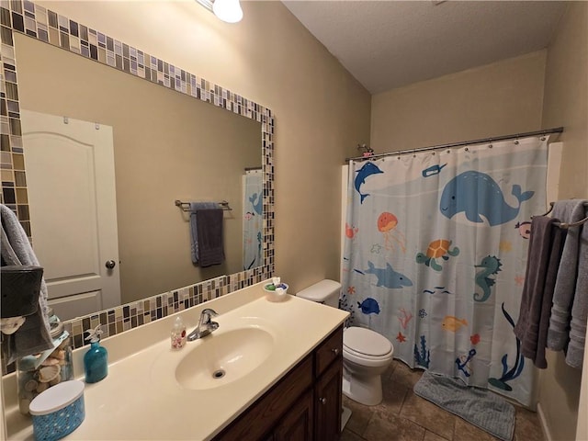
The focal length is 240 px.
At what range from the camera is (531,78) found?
204 centimetres

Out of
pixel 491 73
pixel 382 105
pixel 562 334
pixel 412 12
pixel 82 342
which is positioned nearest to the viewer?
pixel 82 342

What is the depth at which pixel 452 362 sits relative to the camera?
1.87 meters

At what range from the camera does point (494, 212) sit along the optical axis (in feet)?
5.53

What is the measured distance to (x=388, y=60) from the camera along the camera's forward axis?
2148 millimetres

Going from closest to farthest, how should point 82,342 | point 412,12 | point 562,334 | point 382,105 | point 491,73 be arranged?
point 82,342
point 562,334
point 412,12
point 491,73
point 382,105

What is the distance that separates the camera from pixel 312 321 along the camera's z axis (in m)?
1.20

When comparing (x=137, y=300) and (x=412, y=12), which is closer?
(x=137, y=300)

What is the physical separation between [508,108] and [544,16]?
0.68 m

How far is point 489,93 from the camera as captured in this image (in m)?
2.21

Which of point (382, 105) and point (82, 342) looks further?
point (382, 105)

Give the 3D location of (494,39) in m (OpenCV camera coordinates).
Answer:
(1.53, -1.38, 1.87)

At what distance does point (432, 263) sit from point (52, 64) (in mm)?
2319

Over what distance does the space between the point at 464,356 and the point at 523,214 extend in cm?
111

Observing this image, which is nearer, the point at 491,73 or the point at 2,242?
the point at 2,242

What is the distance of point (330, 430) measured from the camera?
1246 mm

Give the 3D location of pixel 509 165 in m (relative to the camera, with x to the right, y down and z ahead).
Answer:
(1.44, -0.37, 1.63)

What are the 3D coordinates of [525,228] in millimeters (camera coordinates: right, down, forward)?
(1518, 51, 1602)

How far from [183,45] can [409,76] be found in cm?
219

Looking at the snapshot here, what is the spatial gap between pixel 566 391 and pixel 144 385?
187cm

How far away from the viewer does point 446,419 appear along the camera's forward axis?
1.56 metres

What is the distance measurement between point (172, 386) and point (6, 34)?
113 cm

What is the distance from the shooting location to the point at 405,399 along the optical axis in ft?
5.67
